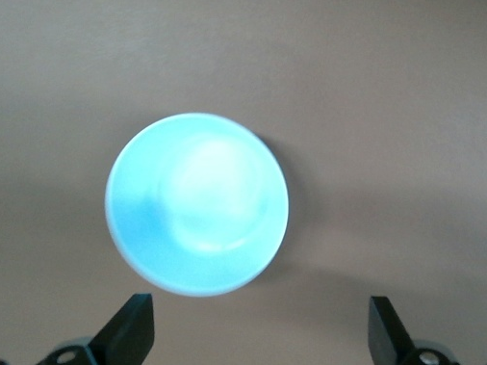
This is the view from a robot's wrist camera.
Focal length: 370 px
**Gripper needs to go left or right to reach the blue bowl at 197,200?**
I'd say left.

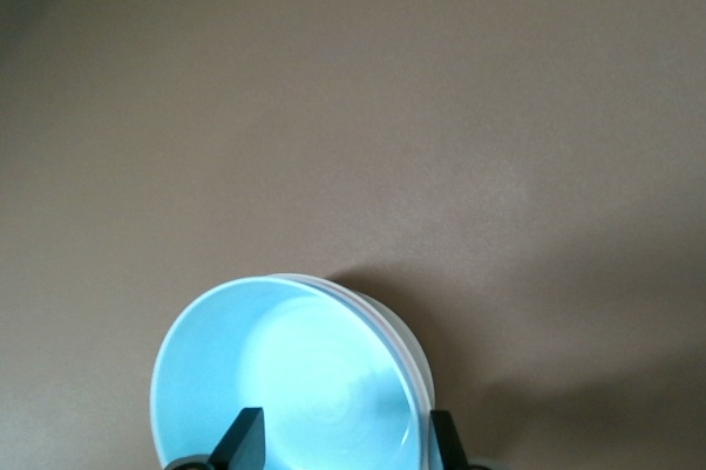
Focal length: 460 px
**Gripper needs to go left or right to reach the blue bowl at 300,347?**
I'd say left.

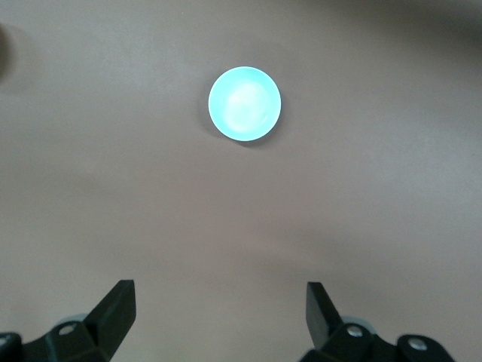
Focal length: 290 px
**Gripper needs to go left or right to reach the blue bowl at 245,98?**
I'd say right.

